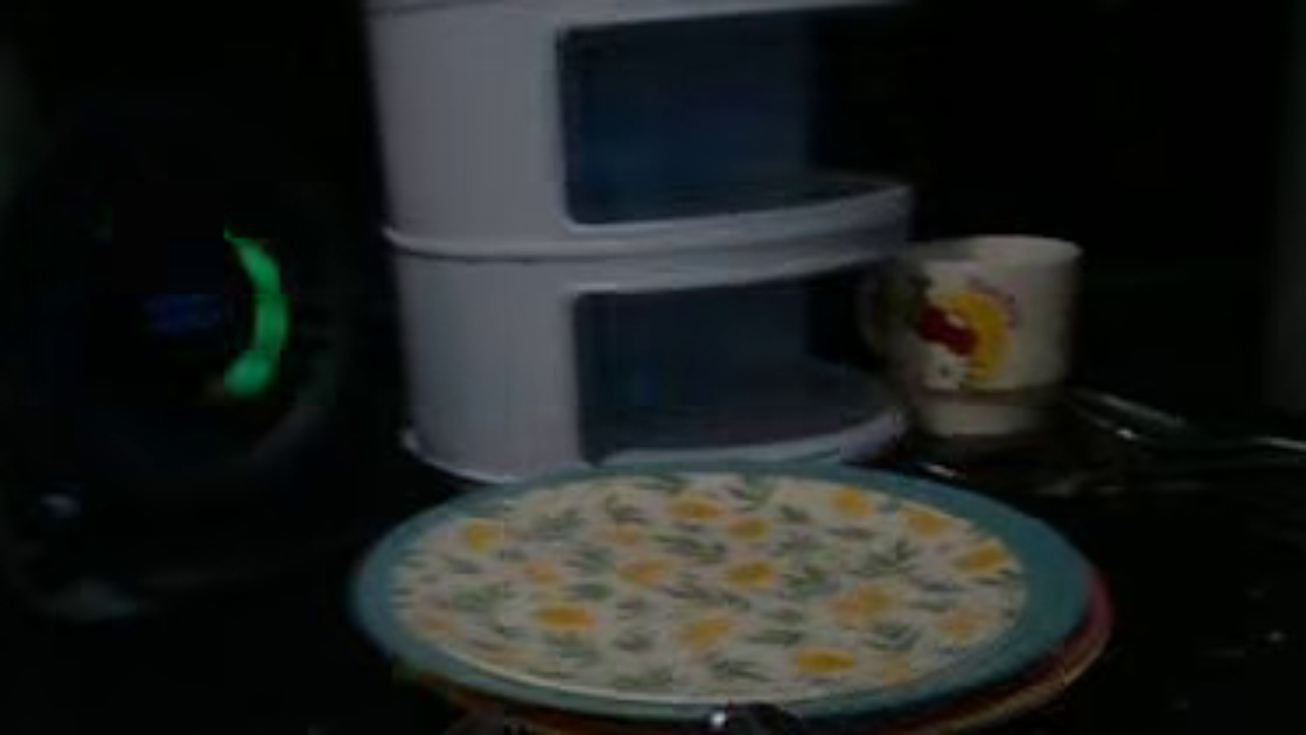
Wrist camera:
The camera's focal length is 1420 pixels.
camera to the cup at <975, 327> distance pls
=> ~62.5 cm.
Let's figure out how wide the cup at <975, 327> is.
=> ~8.5 cm.
